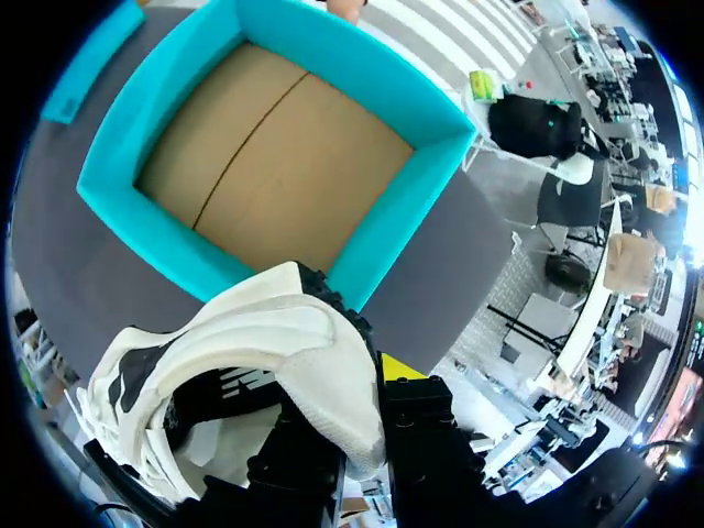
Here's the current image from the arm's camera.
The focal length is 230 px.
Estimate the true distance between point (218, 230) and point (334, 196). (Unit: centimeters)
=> Roughly 17.3 centimeters in a straight line.
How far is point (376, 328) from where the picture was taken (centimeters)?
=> That's 39.5 centimeters.
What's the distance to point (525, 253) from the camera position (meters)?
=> 1.548 meters or so.
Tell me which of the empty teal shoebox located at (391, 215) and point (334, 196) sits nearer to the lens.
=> The empty teal shoebox located at (391, 215) sits closer.
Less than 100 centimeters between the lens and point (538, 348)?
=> no
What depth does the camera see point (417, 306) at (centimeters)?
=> The depth is 40.8 centimeters.
